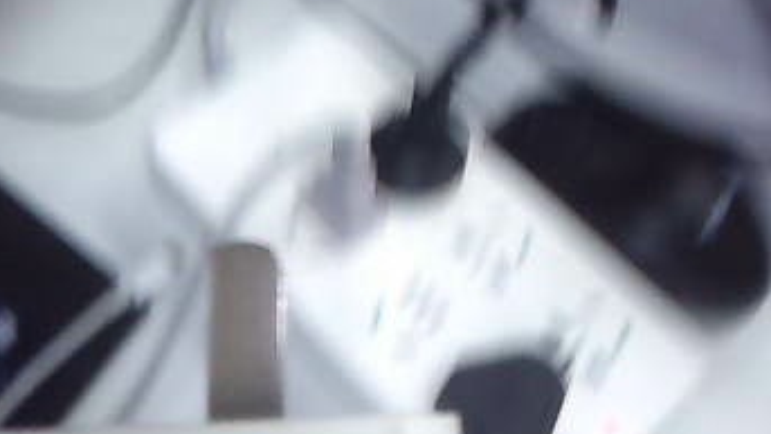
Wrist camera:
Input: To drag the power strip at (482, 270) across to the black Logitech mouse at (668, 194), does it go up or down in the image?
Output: up
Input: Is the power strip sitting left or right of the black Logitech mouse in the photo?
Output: left
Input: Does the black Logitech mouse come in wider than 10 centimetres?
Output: no
